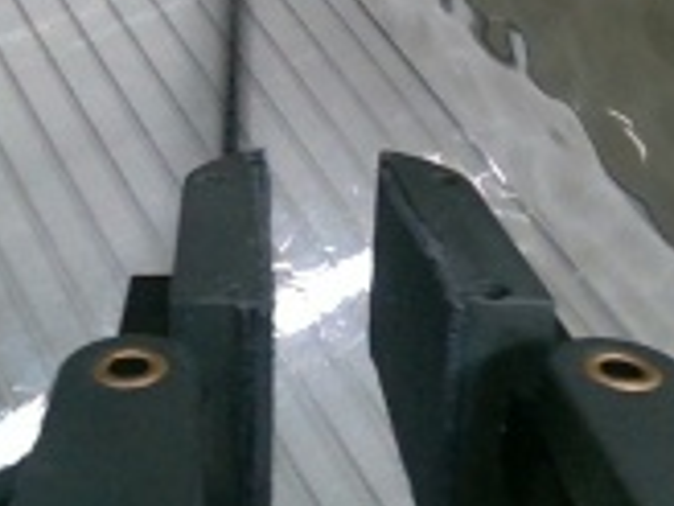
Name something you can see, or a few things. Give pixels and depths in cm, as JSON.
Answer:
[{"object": "black chopstick", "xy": [236, 26], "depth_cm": 22.0}]

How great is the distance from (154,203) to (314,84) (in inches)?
2.03

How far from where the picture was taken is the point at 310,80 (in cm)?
21.7

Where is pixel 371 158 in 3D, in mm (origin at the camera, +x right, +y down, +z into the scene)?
(8, -22, 211)

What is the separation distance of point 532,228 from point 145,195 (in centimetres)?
8.8

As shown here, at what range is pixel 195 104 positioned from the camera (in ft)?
0.68

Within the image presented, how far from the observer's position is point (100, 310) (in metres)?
0.18

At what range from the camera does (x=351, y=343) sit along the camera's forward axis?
0.19m

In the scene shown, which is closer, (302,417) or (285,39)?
(302,417)

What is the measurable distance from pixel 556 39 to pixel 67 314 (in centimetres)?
11.4

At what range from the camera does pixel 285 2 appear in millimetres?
226

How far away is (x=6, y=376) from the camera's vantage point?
0.560 feet

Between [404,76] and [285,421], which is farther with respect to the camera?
[404,76]

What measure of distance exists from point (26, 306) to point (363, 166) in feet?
0.27

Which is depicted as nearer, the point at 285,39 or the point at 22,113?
the point at 22,113

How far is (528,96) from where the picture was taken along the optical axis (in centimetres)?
19.6

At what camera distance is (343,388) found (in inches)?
7.29

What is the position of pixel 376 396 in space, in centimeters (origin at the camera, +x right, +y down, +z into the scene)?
(0.7, 2.9, 18.6)
